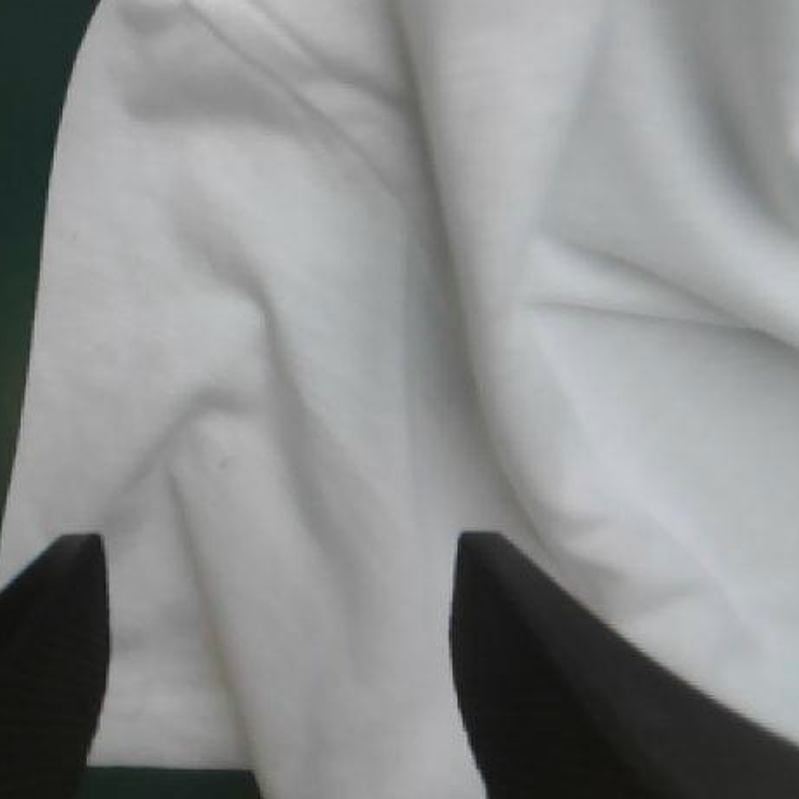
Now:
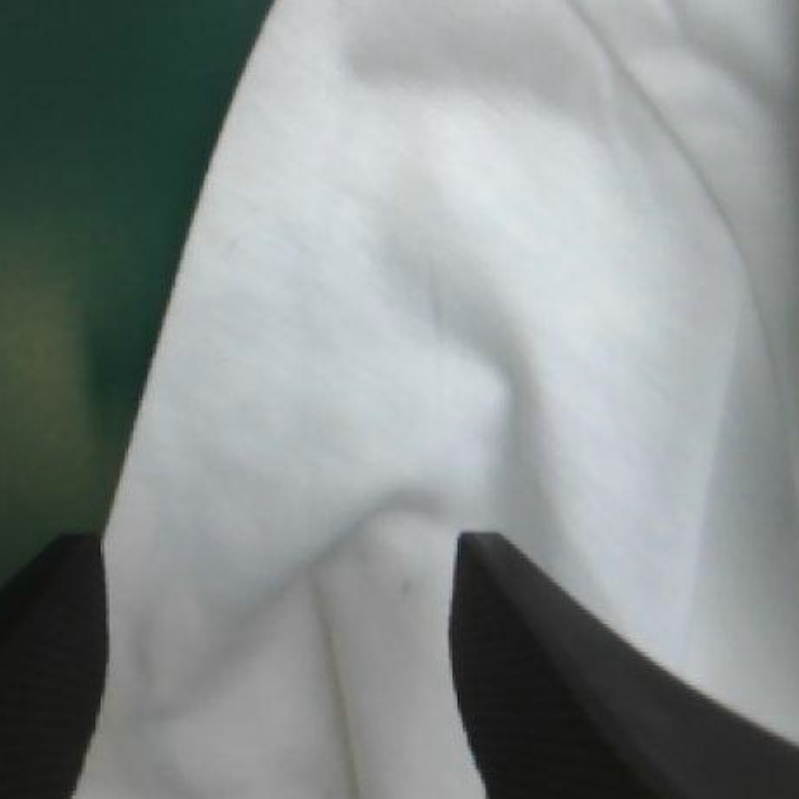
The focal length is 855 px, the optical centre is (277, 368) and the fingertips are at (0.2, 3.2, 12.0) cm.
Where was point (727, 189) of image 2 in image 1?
[383, 166]
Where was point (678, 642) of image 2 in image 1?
[401, 472]
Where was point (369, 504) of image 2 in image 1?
[187, 403]
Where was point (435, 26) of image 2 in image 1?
[172, 82]
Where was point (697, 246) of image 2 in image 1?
[372, 206]
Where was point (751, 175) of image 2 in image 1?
[395, 154]
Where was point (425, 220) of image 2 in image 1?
[197, 208]
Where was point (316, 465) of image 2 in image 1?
[149, 381]
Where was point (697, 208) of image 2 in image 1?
[368, 181]
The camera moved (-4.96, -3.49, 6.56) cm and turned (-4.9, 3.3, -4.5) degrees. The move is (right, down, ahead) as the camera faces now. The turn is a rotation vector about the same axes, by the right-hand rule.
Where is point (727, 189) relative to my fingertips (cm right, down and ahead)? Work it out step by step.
In image 1: (383, 166)
Lens distortion: small
With the camera's turn undone = (383, 166) rotated by (4.9, -3.3, 4.5) degrees = (354, 96)
Parallax in x = 354 − 727 = -373 px
Pixels from centre = 354 − 277 = 77 px
Depth = (focal length × move right − pixels from centre × move ahead) / parallax = (855 × (-4.96) − 77 × 6.56) / (-373) = (-4240.8 − 505.12) / (-373) = -4745.92 / (-373) = 12.7 cm
Right of the camera = (x − centre x) × depth / focal length = (727 − 277) × 12.7 / 855 = 6.7 cm
Down from the camera = (y − centre y) × depth / focal length = (189 − 368) × 12.7 / 855 = -2.7 cm
From the fingertips = (right, down, depth) − fingertips = (6.7, -2.7, 12.7) − (0.2, 3.2, 12.0) = (6.5, -5.9, 0.7) cm
Between the fingers? no
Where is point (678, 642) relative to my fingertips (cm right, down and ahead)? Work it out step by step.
In image 1: (401, 472)
Lens distortion: small
With the camera's turn undone = (401, 472) rotated by (4.9, -3.3, 4.5) degrees = (345, 405)
Parallax in x = 345 − 678 = -333 px
Pixels from centre = 345 − 277 = 68 px
Depth = (focal length × move right − pixels from centre × move ahead) / parallax = (855 × (-4.96) − 68 × 6.56) / (-333) = (-4240.8 − 446.08) / (-333) = -4686.88 / (-333) = 14.1 cm
Right of the camera = (x − centre x) × depth / focal length = (678 − 277) × 14.1 / 855 = 6.6 cm
Down from the camera = (y − centre y) × depth / focal length = (642 − 368) × 14.1 / 855 = 4.5 cm
From the fingertips = (right, down, depth) − fingertips = (6.6, 4.5, 14.1) − (0.2, 3.2, 12.0) = (6.4, 1.3, 2.1) cm
Between the fingers? no
